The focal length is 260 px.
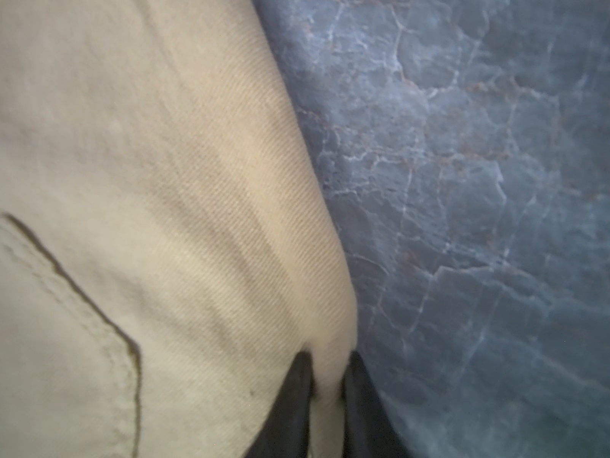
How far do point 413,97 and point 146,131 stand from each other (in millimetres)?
92

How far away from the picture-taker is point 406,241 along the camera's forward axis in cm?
8.8

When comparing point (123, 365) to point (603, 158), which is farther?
point (123, 365)

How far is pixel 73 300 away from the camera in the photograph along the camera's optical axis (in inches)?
3.91

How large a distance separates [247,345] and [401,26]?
0.118 m

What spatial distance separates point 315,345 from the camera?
89mm

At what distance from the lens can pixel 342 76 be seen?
0.090 metres

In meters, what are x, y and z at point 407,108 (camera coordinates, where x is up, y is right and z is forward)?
(0.039, 0.036, 0.085)

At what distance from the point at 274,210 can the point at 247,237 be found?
0.044 ft

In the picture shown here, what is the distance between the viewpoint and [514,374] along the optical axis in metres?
0.082

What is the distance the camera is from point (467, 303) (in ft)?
0.276

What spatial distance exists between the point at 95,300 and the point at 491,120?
0.148 m

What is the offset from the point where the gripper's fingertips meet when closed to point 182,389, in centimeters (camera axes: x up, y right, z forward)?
(-0.6, -5.3, 0.3)

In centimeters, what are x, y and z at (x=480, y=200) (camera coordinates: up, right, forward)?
(0.9, 5.9, 8.1)

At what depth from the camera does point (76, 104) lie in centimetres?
9.4

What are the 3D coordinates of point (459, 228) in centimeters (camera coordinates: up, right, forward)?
(0.0, 5.3, 8.3)

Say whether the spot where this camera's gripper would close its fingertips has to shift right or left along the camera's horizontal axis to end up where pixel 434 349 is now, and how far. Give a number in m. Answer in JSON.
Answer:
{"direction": "right", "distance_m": 0.038}

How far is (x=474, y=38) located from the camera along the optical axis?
0.258 ft

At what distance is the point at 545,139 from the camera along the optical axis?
7.5 centimetres

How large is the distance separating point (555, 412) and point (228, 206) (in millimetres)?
127

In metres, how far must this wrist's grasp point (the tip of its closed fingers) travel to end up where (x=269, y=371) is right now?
0.021
